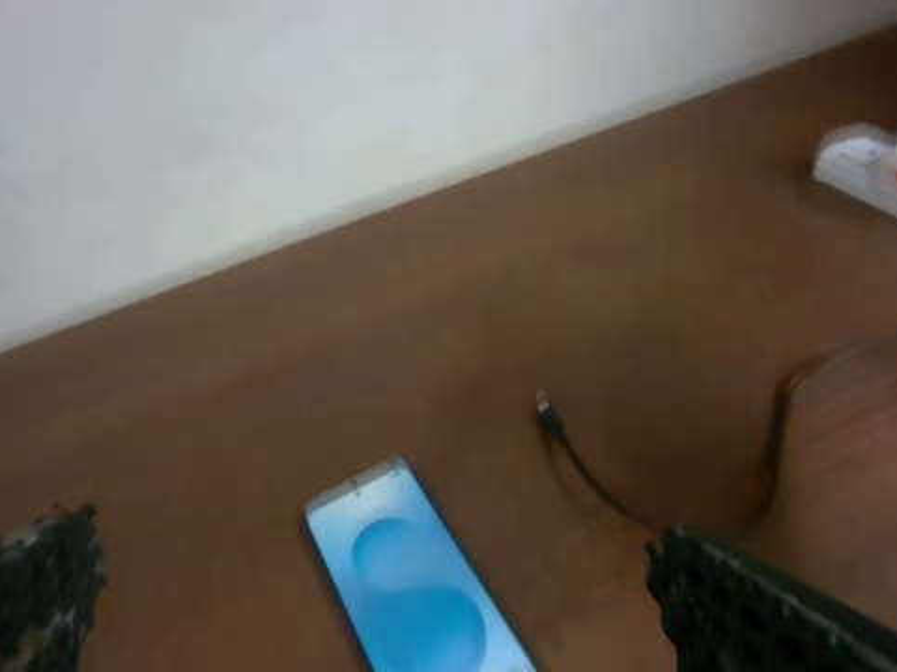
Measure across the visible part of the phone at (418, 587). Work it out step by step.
True span ≈ 7.3 cm
Edge pixels: (354, 627), (465, 558)
Span in the image = √((465 - 354)² + (627 - 558)²) = 131 px
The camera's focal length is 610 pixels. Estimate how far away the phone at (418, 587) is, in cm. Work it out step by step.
Depth = focal length × true span / span in the image = 610 × 7.3 / 131 = 34.0 cm
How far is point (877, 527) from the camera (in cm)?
33.8
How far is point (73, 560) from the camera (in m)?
0.093
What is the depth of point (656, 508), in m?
0.363
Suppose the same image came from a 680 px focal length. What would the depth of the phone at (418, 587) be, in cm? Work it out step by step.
Depth = focal length × true span / span in the image = 680 × 7.3 / 131 = 37.9 cm
